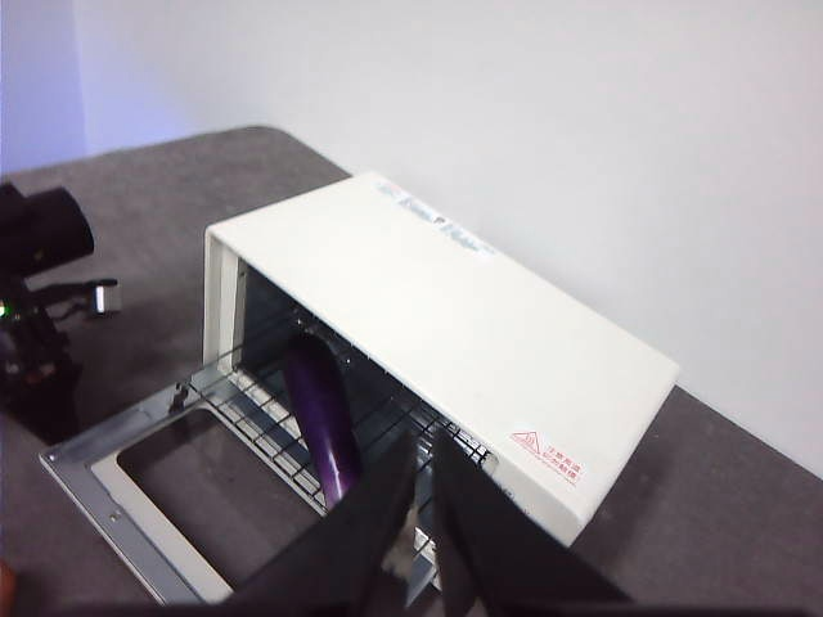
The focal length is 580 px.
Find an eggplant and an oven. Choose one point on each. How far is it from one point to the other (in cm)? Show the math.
Eggplant: pixel (323, 417), depth ~ 47.0 cm
Oven: pixel (450, 315), depth ~ 46.3 cm
Offset in the image plane ~ 13.2 cm
Depth offset = 47.0 - 46.3 = 0.7 cm
Distance = sqrt(offset in the image plane**2 + depth offset**2) = sqrt(13.2**2 + 0.7**2) = 13.2 cm
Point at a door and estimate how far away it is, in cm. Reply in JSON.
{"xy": [97, 482], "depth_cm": 48.9}
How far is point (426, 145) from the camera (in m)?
0.88
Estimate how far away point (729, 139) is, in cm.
64.3
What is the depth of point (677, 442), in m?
0.72
